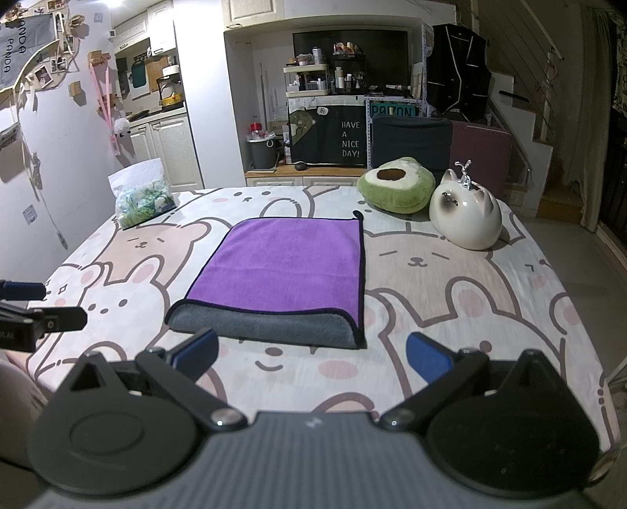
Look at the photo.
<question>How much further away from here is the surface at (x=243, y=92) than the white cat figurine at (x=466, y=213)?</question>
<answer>1.57 m</answer>
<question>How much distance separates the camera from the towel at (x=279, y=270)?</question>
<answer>0.50 m</answer>
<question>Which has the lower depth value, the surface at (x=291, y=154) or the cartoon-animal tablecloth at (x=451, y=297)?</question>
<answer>the cartoon-animal tablecloth at (x=451, y=297)</answer>
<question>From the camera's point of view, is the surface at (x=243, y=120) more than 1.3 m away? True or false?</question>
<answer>true</answer>
